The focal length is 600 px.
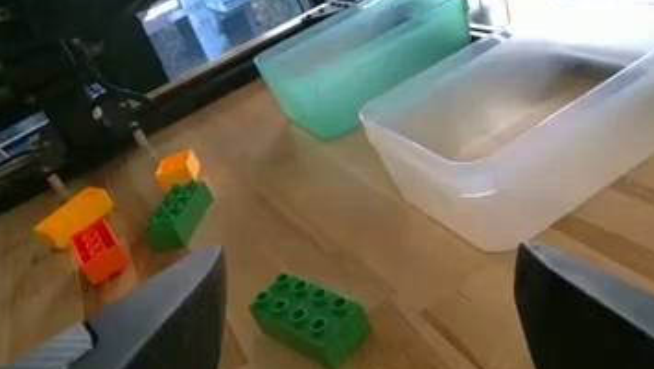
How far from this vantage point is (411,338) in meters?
0.306

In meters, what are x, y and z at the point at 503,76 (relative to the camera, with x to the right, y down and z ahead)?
(0.128, -0.078, 0.433)

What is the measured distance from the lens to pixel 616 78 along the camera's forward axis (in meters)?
0.309

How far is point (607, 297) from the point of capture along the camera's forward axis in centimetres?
8.2

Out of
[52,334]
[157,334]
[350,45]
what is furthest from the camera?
[350,45]

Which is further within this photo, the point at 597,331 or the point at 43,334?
the point at 43,334

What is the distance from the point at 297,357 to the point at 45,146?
0.519 m

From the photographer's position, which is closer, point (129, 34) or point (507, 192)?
point (507, 192)

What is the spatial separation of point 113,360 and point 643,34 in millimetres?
401

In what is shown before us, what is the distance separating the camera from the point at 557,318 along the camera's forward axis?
0.299 feet

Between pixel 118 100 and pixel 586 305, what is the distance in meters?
0.712

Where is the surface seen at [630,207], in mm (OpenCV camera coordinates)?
(166, 12, 327)

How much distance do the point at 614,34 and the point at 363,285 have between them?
0.781 feet

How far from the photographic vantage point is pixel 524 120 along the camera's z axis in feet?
1.427

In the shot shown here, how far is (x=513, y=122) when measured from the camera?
0.439 m

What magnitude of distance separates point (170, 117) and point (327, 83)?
0.294m

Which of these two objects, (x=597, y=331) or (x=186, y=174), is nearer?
(x=597, y=331)

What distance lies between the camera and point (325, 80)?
1.645ft

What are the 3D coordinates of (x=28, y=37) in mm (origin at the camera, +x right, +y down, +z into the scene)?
(-309, -152, 609)

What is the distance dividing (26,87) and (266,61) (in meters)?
0.267

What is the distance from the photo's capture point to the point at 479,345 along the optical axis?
0.944ft

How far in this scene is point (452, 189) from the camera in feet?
1.036

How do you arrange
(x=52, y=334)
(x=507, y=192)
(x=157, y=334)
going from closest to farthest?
1. (x=157, y=334)
2. (x=507, y=192)
3. (x=52, y=334)
